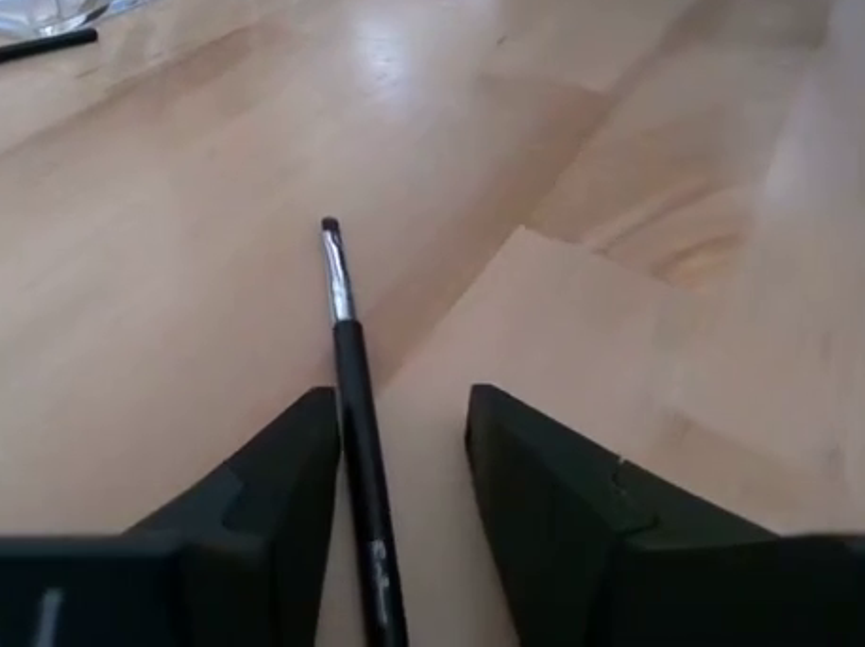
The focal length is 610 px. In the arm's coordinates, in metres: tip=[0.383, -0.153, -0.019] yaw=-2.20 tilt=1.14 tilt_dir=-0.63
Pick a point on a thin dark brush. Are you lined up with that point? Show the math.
Thin dark brush: pixel (348, 376)
Spot straight below the gripper: (404, 422)
Error right in the picture: about -0.009 m
Error up in the picture: about 0.008 m
Picture right, in the arm's axes = (cos(yaw), sin(yaw)) = (cos(-2.20), sin(-2.20)) = (-0.589, -0.808)
Picture up, in the arm's axes = (-sin(yaw), cos(yaw)) = (0.808, -0.589)
Move = error right * picture right + error up * picture up = -0.009 * (-0.589, -0.808) + 0.008 * (0.808, -0.589) = (0.012, 0.003) m
New position = tip + move = (0.383, -0.153) + (0.012, 0.003) = (0.395, -0.150) m
Length of the move = sqrt(0.012^2 + 0.003^2) = 0.012 m
Lined up (within 0.02 m)? 0.012 < 0.02, so yes
